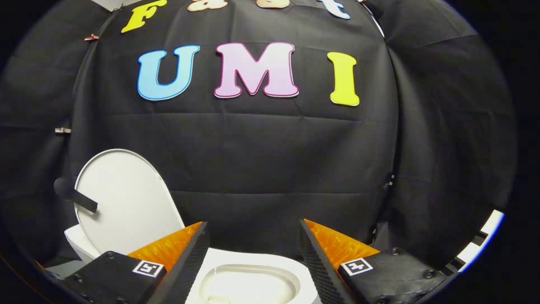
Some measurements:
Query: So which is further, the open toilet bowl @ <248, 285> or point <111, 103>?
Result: point <111, 103>
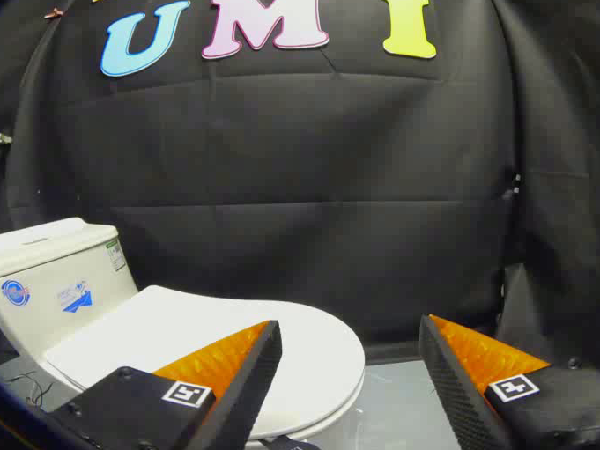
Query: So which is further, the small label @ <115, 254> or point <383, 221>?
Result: point <383, 221>
